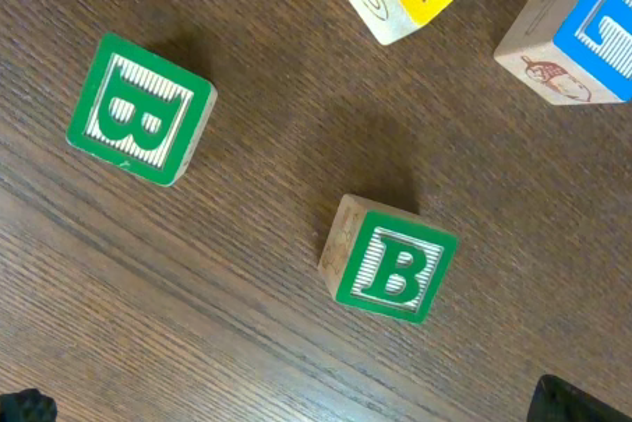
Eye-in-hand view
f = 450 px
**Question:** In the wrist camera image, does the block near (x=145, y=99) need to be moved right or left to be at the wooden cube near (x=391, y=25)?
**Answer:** right

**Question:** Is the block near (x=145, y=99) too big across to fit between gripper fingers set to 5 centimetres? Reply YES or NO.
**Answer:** NO

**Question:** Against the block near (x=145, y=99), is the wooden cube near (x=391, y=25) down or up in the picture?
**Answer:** up

